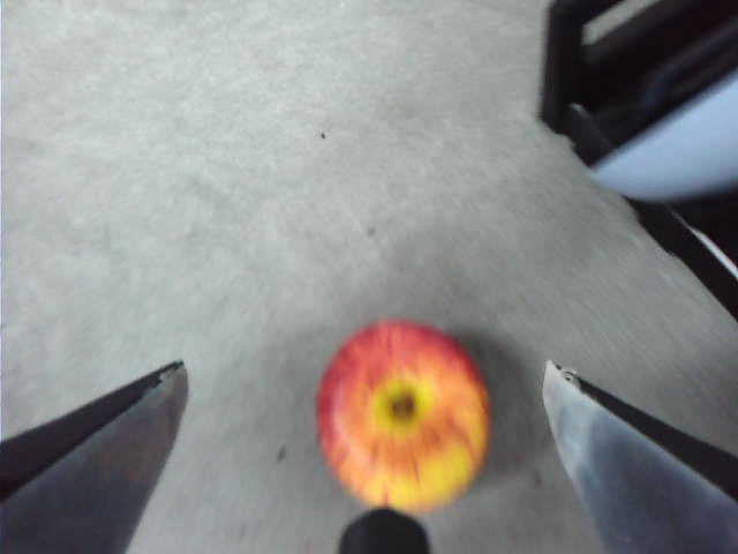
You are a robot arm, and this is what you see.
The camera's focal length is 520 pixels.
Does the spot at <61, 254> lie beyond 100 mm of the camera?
Yes.
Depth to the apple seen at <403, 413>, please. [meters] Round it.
Roughly 0.19 m.
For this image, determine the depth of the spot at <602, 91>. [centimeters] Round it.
Roughly 26 cm.
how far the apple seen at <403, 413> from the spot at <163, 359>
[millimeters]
Roughly 164 mm.
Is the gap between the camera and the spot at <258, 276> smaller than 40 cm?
Yes.
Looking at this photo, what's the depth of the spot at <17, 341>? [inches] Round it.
Roughly 13 in.
